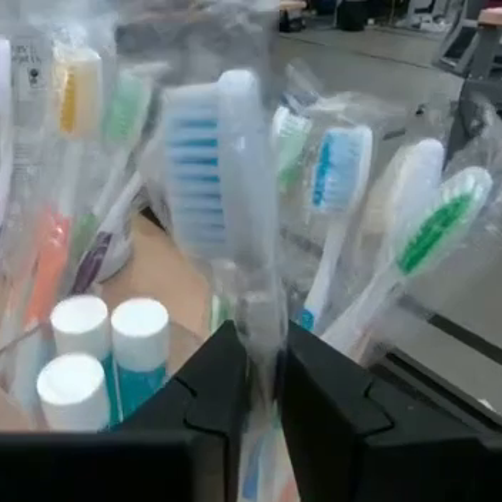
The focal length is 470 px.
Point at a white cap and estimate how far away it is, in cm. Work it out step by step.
Position in the image: (73, 378)
Opposite edges: (40, 399), (106, 388)
Span in the image = √((106 − 40)² + (399 − 388)²) = 67 px
Actual span ≈ 2.2 cm
Distance = focal length × actual span / span in the image = 470 × 2.2 / 67 = 15.4 cm
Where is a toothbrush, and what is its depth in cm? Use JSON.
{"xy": [447, 218], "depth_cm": 11.9}
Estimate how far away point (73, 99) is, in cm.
17.2
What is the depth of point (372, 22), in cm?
584.0
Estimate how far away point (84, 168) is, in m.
0.194
